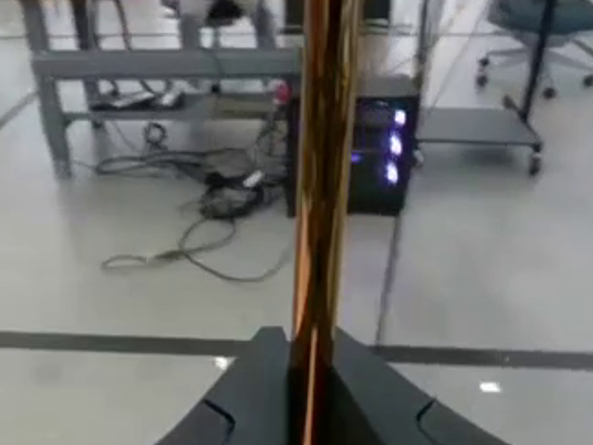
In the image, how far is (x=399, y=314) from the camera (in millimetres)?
1867

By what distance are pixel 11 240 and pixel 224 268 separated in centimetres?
82.8

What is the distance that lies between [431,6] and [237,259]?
4.061 feet

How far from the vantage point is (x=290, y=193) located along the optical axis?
7.586ft

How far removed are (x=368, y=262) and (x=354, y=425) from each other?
205.6 cm

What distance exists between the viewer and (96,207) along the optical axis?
2350mm

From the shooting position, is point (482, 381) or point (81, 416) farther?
point (482, 381)

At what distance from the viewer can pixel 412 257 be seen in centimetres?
213.9

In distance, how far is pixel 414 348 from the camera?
173.9 cm

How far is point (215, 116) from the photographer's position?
2591 millimetres

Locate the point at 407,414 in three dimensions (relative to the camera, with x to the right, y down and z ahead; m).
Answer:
(0.013, 0.023, 0.070)

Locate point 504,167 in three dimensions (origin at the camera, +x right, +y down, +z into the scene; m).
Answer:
(0.923, -0.242, 2.775)

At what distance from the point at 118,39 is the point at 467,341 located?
220.8 cm

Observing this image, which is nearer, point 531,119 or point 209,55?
point 209,55

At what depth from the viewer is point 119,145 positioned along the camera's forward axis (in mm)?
2815

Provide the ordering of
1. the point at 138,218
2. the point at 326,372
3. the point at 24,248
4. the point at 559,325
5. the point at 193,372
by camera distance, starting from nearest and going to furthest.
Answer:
1. the point at 326,372
2. the point at 193,372
3. the point at 559,325
4. the point at 24,248
5. the point at 138,218

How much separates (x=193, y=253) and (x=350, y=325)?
63.2 centimetres

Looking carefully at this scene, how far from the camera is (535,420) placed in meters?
1.53

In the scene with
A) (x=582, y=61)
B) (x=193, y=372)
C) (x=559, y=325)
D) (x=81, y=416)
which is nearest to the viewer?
(x=81, y=416)

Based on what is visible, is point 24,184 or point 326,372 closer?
point 326,372

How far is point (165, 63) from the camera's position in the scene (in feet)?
8.05

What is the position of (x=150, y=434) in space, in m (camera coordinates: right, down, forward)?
(-0.361, 0.526, 1.411)

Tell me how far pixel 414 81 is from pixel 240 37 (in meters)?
1.12
